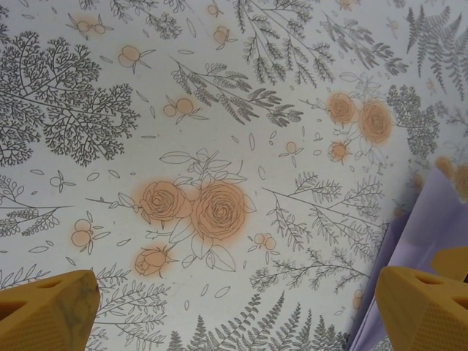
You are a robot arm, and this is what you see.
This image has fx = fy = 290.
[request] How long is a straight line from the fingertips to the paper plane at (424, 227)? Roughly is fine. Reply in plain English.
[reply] Approximately 263 mm.
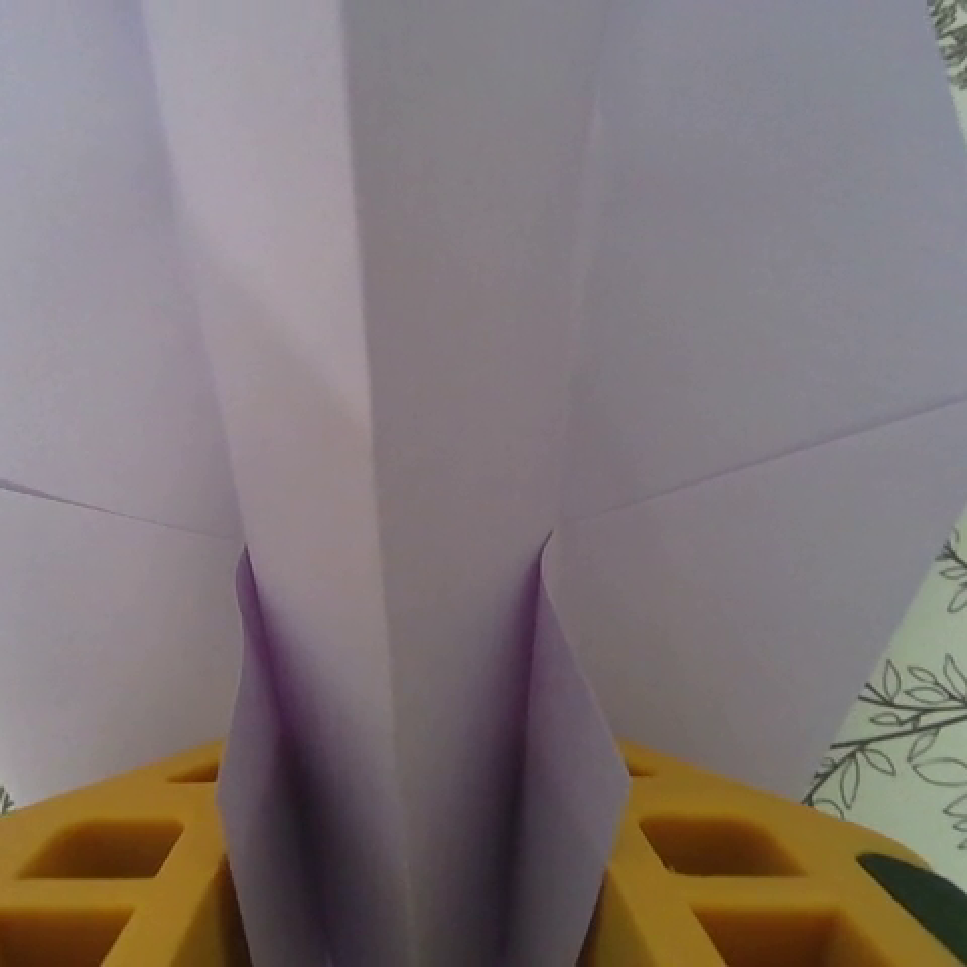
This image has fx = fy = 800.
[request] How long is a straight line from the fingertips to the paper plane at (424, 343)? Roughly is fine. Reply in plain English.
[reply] Approximately 50 mm.
